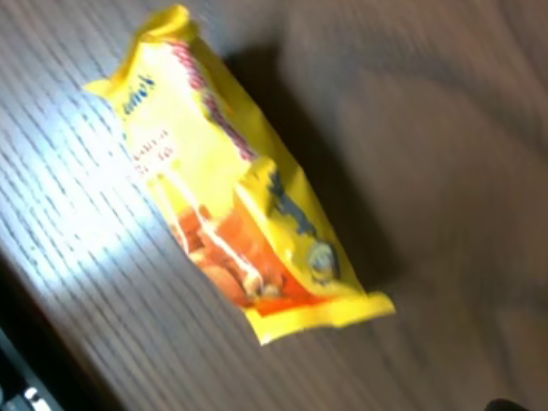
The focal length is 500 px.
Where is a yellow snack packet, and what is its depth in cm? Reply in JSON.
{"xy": [221, 173], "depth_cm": 15.0}
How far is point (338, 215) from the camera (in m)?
0.184
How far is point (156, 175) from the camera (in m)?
0.164
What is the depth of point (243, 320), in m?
0.201
